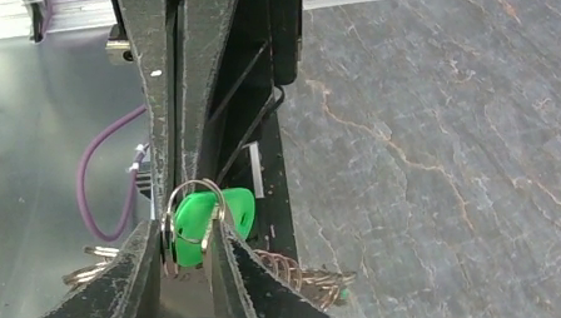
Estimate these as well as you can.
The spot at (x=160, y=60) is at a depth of 0.157 m.
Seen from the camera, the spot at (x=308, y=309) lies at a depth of 0.088 m.
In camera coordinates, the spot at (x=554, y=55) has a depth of 0.729 m.
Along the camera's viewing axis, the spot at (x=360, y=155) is 0.645 m out.
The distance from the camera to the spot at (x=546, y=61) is 0.723 m.
